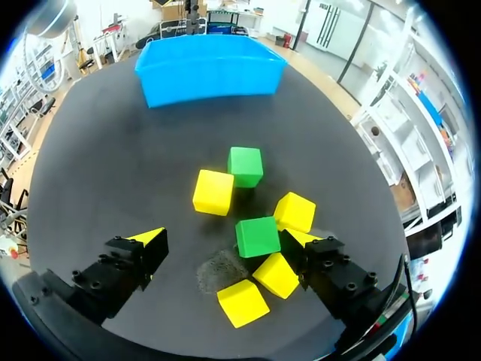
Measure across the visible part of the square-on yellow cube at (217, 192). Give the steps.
Actual size ≈ 2.9 cm
Endpoints: (195, 189), (230, 195)
Apparent size = √((230 - 195)² + (195 - 189)²) = 36 px
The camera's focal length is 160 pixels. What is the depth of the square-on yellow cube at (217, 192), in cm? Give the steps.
Depth = focal length · actual size / apparent size = 160 · 2.9 / 36 = 12.9 cm
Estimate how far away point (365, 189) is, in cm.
17.6
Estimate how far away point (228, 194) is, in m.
0.126
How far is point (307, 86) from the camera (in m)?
0.289
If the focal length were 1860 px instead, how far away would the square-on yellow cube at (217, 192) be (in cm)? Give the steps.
Depth = focal length · actual size / apparent size = 1860 · 2.9 / 36 = 149.8 cm
